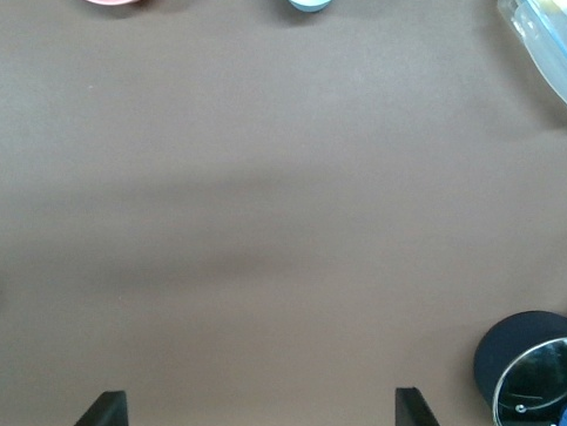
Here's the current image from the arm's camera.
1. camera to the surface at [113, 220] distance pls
599 millimeters
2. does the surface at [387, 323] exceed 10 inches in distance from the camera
Yes
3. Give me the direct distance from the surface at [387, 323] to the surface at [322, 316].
89 millimeters
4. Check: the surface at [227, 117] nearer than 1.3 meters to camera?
Yes
